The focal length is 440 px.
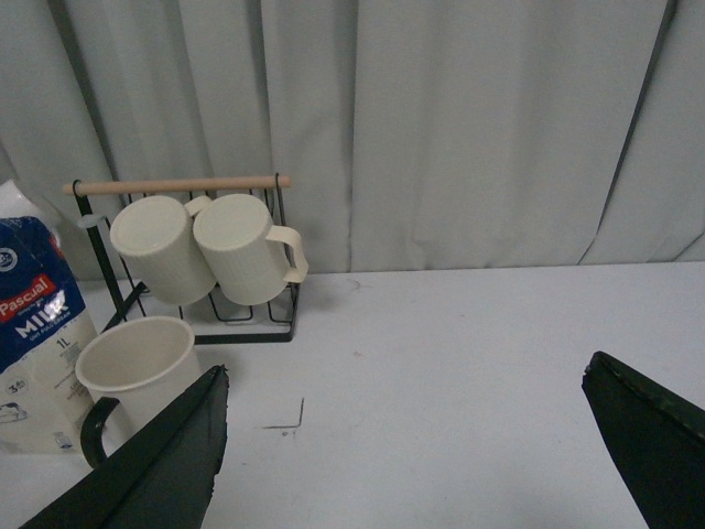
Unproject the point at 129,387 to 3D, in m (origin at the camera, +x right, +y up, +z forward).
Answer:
(-0.171, -0.090, 0.334)

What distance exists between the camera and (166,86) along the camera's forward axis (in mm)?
468

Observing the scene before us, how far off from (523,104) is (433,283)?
25.3cm

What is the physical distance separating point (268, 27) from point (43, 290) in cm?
31.5

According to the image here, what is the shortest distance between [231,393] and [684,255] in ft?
2.166

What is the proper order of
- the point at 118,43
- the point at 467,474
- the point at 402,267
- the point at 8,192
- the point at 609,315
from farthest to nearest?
1. the point at 402,267
2. the point at 609,315
3. the point at 8,192
4. the point at 118,43
5. the point at 467,474

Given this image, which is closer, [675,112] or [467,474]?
[467,474]

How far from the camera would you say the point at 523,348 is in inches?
19.48

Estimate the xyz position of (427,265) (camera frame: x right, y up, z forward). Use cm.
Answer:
(10.9, 0.7, 63.6)

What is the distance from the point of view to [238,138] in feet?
1.644

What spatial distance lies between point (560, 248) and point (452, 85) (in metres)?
0.287

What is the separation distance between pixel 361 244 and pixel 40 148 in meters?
0.401

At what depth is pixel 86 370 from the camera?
357 mm

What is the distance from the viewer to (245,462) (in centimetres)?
37.7

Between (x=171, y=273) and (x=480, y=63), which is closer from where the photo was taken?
(x=171, y=273)

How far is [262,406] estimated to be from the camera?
16.95 inches

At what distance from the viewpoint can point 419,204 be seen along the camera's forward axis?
56.6 cm

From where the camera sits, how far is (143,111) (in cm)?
47.4

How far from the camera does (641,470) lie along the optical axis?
0.083 metres

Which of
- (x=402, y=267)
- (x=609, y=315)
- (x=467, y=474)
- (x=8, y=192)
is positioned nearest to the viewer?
(x=467, y=474)

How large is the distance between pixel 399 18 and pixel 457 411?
1.286 feet

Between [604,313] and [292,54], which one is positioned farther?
[604,313]

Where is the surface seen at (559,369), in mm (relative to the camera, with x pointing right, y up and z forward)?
(221, -107, 467)
